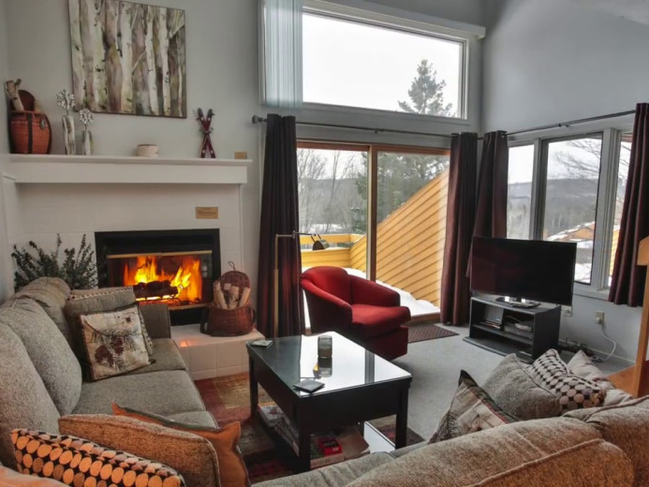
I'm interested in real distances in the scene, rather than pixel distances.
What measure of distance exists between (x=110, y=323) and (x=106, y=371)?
25 centimetres

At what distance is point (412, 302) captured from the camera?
500 centimetres

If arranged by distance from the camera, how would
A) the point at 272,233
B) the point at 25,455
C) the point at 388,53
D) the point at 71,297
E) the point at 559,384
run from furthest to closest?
the point at 388,53 → the point at 272,233 → the point at 71,297 → the point at 559,384 → the point at 25,455

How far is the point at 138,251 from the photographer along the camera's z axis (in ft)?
11.5

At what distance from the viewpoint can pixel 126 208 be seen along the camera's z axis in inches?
136

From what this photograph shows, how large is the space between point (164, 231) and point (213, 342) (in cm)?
103

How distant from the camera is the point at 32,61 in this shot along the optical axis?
3.12 metres

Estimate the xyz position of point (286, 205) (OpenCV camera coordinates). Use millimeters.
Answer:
(-345, -338, 3867)

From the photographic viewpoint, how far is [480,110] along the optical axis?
5033 mm

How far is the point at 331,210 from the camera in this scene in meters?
4.41

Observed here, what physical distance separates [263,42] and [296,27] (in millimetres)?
323

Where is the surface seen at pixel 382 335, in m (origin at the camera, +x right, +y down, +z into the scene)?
(0.46, 0.74, 3.47)

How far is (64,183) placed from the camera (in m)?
3.11

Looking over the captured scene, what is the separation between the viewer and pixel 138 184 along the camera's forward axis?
11.4 ft

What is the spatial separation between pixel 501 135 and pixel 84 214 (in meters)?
4.01

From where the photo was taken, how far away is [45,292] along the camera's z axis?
2.26 m

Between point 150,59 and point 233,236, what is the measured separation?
159 cm

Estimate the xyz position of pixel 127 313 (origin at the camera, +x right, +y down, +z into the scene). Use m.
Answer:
(-1.12, 0.40, 2.43)

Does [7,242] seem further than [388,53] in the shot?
No

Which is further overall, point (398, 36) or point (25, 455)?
point (398, 36)

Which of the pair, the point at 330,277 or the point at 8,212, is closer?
the point at 8,212

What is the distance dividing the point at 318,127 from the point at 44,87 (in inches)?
89.1

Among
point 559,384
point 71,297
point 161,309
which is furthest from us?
point 161,309
